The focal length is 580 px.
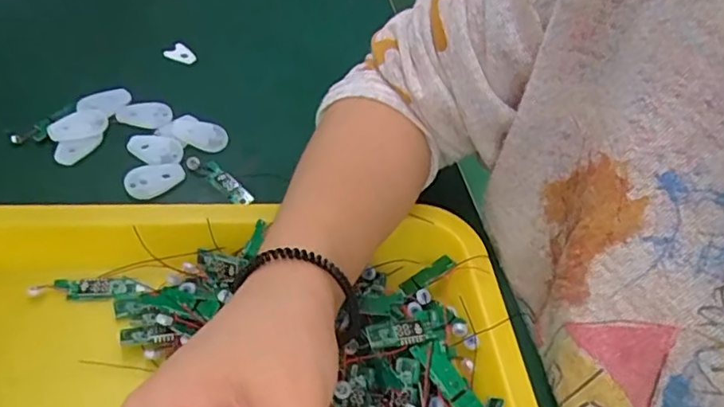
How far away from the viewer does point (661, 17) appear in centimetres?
21.5

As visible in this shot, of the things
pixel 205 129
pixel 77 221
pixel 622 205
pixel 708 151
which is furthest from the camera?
pixel 205 129

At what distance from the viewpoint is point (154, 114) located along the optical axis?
400 millimetres

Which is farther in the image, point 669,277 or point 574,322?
point 574,322

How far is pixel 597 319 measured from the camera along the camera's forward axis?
0.870 feet

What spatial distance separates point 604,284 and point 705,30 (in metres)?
0.113

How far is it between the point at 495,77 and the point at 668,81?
0.276 feet

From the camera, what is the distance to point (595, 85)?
0.257 m

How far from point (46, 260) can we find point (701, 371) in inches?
12.31

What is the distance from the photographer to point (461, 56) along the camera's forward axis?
0.291 m

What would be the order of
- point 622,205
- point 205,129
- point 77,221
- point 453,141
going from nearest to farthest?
point 622,205 < point 77,221 < point 453,141 < point 205,129

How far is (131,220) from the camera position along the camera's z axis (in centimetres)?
31.1

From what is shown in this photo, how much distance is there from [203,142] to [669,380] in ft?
0.992

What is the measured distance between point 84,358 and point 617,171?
261 mm

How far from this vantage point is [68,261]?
0.309 metres

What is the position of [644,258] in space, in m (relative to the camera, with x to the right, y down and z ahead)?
(0.119, 0.023, 0.242)

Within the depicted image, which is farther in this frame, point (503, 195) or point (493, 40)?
point (503, 195)

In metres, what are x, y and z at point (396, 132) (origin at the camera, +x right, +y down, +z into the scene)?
(0.019, -0.039, 0.316)

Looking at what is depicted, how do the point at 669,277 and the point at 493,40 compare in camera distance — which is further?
the point at 493,40

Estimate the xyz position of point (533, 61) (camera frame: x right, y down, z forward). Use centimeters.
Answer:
(8.1, -6.7, 27.2)

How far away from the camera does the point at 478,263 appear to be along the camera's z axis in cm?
32.2

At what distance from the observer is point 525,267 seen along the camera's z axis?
340mm

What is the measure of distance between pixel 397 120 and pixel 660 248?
14.7 cm
